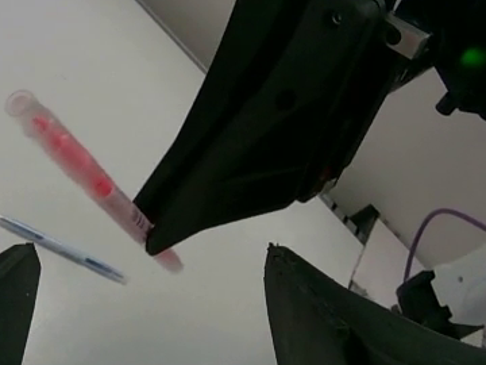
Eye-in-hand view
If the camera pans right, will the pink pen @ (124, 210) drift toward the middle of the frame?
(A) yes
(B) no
B

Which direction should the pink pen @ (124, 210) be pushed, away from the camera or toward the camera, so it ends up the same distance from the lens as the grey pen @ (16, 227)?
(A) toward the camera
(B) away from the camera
B

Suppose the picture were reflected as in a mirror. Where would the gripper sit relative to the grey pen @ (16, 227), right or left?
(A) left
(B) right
A

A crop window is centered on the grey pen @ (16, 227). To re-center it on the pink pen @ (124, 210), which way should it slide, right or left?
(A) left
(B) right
B

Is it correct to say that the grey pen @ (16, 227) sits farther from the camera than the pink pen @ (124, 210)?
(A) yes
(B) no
A

